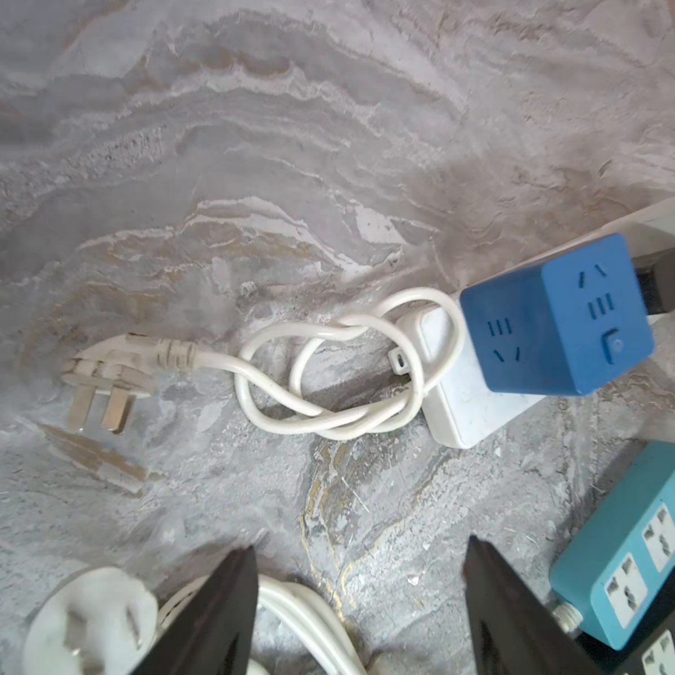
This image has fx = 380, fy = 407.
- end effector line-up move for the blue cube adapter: Right 88 millimeters and up 24 millimeters.
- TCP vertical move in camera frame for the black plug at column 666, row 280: Up.
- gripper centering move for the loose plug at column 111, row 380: Left 98 millimeters and up 9 millimeters.
